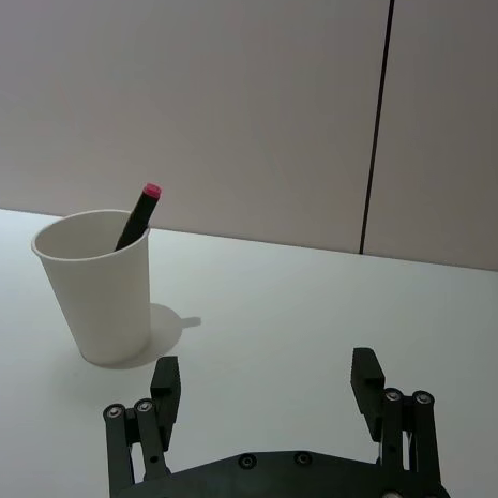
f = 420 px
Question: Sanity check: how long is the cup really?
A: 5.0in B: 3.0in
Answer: A

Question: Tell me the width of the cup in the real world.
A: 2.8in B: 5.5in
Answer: A

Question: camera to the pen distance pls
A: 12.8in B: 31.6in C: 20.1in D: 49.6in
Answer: A

